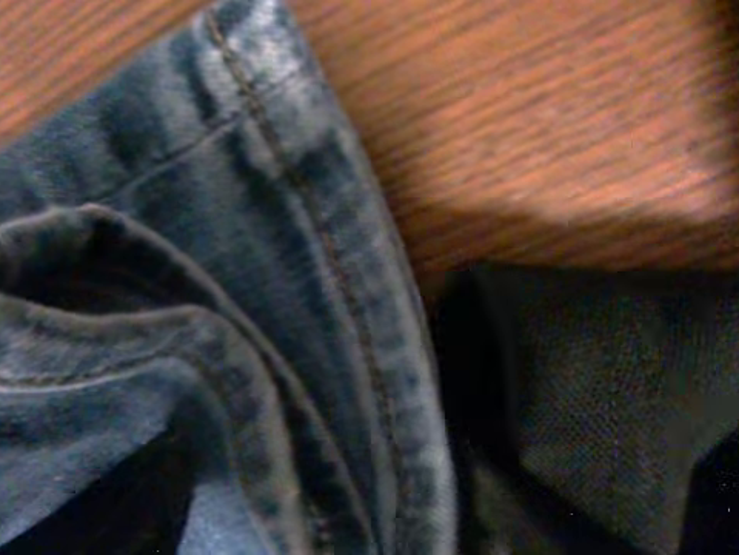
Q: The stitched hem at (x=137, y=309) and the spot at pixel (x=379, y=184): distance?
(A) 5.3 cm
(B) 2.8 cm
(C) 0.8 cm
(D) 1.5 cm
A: A
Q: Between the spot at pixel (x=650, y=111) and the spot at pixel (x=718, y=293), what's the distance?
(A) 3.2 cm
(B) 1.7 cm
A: A
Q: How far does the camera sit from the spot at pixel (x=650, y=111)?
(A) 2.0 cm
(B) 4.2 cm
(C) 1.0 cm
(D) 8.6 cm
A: D
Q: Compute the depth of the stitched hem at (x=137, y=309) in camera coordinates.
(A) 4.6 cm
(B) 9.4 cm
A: B
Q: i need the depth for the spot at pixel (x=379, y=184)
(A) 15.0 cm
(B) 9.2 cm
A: B
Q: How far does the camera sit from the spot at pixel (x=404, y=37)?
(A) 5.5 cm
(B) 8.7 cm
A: B
